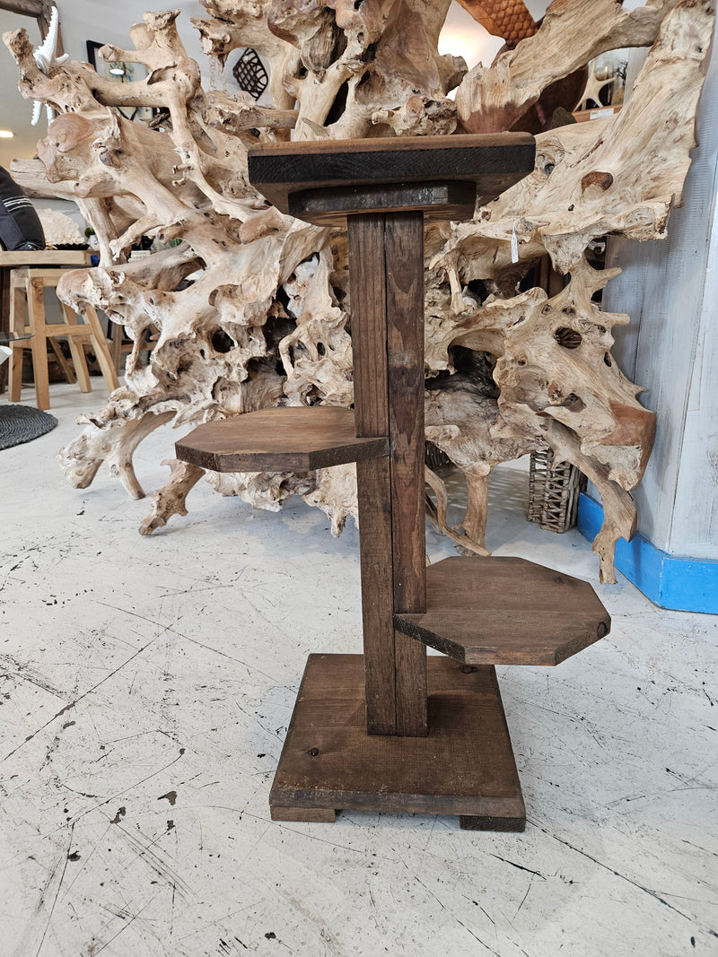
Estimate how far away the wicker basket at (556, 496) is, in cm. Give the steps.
Edge pixels: (551, 449), (551, 531)
Real size ≈ 25.9 cm
Size in the image = 531 − 449 = 82 px
Focal length ≈ 650 px
Depth = focal length × real size / size in the image = 650 × 25.9 / 82 = 205.3 cm
